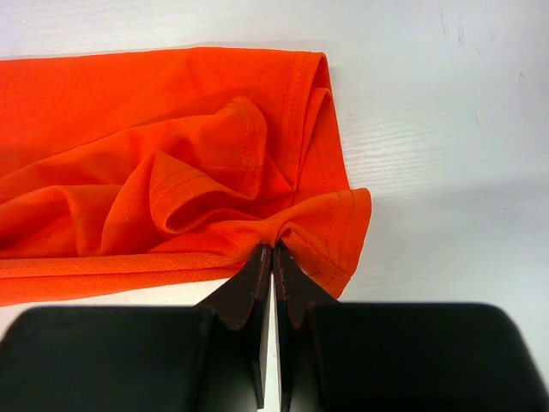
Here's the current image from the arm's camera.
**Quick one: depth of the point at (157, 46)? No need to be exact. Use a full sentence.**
Measured from the camera, the point at (157, 46) is 214 millimeters away.

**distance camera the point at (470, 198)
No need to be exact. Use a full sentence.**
The depth of the point at (470, 198) is 227 millimeters.

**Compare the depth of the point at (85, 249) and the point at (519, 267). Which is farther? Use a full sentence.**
Seen from the camera, of the point at (85, 249) and the point at (519, 267) the further one is the point at (519, 267).

